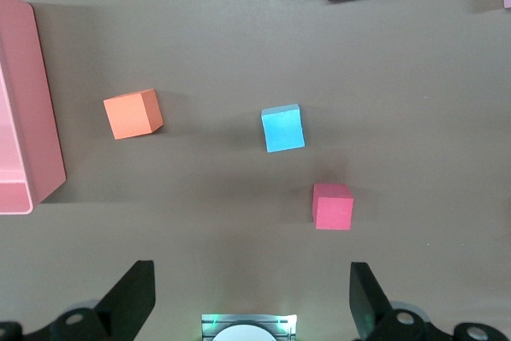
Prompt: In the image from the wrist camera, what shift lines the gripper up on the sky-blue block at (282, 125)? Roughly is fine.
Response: 0.02 m right, then 0.06 m up.

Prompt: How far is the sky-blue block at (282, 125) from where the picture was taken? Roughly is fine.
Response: 0.51 m.

